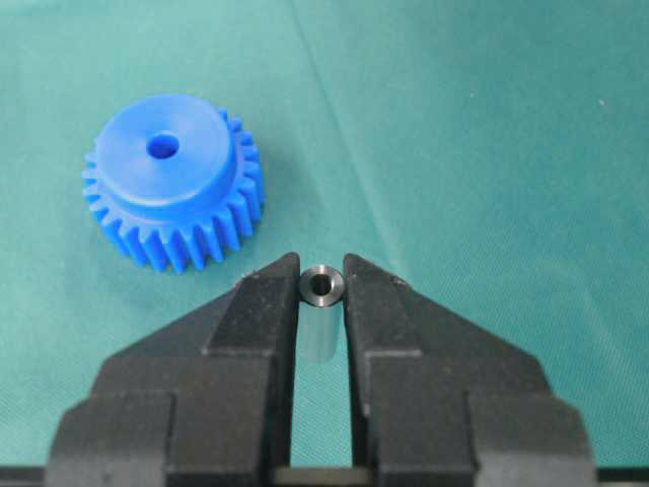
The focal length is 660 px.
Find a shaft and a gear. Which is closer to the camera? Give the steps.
Shaft: pixel (321, 287), depth ≈ 14.5 cm
Gear: pixel (172, 183), depth ≈ 27.2 cm
Depths: 14.5 < 27.2
Closer to the camera: shaft
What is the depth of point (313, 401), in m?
0.27
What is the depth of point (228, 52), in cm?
36.8
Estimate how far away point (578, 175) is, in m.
0.33
